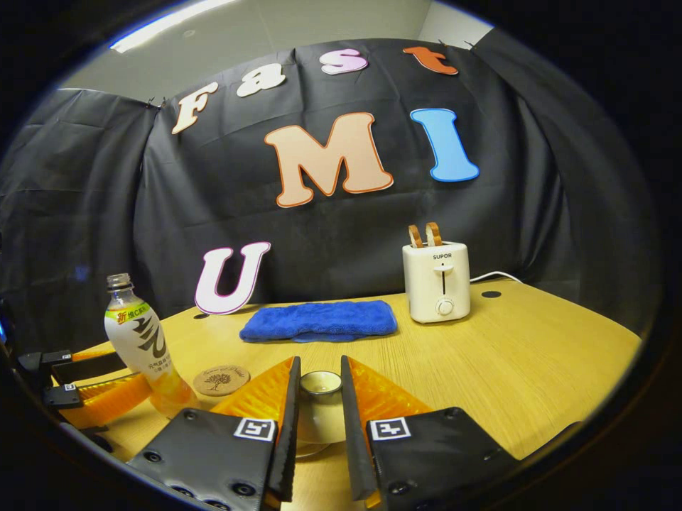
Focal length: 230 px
Is it the case that the spot at pixel 291,257 lies farther from the camera than the spot at pixel 204,396? (yes/no)
yes

Which of these two is further from the camera: the spot at pixel 280,416, the spot at pixel 514,276?
I'd go with the spot at pixel 514,276.

How far does the spot at pixel 414,133 lie from the point of view of this shot? Use mm.
662 mm or so.

what's the gap in depth from the spot at pixel 439,159 to the spot at pixel 175,221
Use mm.
It's 204 mm deeper.

If you measured straight from the spot at pixel 439,159 to the spot at pixel 280,416 with a ruler, what would you get? Use mm.
It comes to 810 mm.

Between the spot at pixel 175,221 and the spot at pixel 204,396, how far is it? Use mm.
I'd say 963 mm.

